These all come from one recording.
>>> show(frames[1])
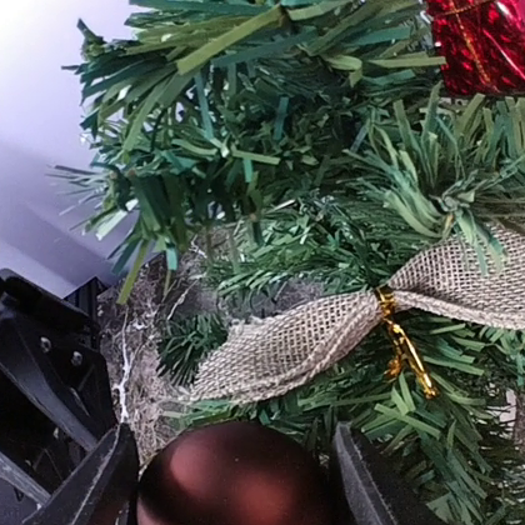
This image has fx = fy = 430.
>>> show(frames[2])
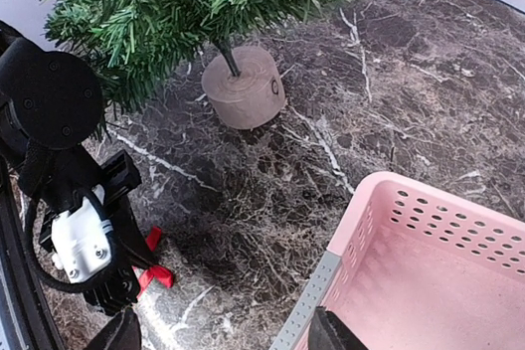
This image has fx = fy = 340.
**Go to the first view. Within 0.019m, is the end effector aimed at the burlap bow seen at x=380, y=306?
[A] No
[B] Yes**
[A] No

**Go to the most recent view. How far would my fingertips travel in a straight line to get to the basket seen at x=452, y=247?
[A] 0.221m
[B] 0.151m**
[A] 0.221m

